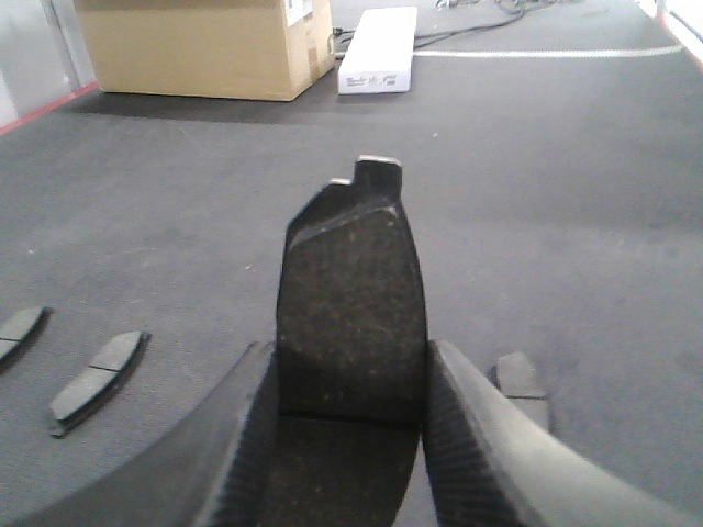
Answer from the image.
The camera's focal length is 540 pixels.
Question: Is the spot at x=160, y=206 in front of the spot at x=517, y=493, as seen from the camera?
A. No B. Yes
Answer: A.

Question: How far back from the lens is the spot at x=582, y=65?
A. 244.4 cm B. 112.6 cm C. 165.9 cm
Answer: B.

Question: Taking depth into account, what's the distance between the spot at x=64, y=352 and the spot at x=517, y=493?
A. 52.9 cm B. 15.8 cm C. 97.0 cm D. 28.9 cm
Answer: A.

Question: What is the true 3D distance from the spot at x=554, y=71 to the spot at x=268, y=86?
A. 124.3 cm B. 267.8 cm C. 577.2 cm D. 57.6 cm
Answer: D.

